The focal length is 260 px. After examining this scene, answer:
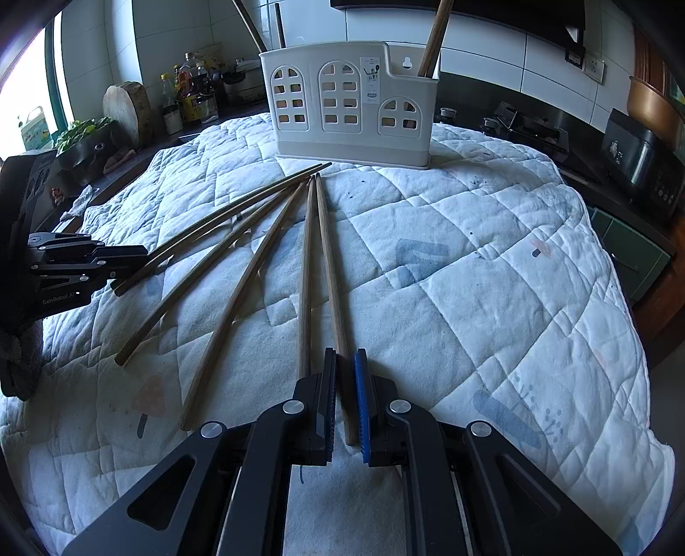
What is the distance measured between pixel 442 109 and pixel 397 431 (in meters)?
0.667

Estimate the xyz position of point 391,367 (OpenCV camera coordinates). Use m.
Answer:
(0.025, 0.038, 0.124)

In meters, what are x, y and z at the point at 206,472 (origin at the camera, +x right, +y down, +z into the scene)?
(-0.033, 0.044, 0.046)

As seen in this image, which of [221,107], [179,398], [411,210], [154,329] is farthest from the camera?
[221,107]

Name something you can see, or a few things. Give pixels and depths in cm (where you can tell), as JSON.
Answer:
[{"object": "stove", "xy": [527, 128], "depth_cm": 47.7}, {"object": "round wooden block", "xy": [129, 107]}]

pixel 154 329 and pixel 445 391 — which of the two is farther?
pixel 154 329

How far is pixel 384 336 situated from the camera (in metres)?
0.135

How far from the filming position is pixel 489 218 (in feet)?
0.656

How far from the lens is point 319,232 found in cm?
19.1

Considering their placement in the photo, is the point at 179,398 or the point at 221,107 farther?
the point at 221,107

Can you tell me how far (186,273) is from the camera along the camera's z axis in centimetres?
17.2

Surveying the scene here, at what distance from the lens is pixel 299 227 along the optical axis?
19.7 cm

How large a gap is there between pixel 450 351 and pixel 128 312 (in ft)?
0.713

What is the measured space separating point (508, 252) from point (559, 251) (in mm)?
64

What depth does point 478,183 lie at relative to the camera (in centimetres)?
24.2

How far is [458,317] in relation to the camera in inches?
5.52

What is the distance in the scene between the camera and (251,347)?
5.27 inches

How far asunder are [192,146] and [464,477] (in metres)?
0.589
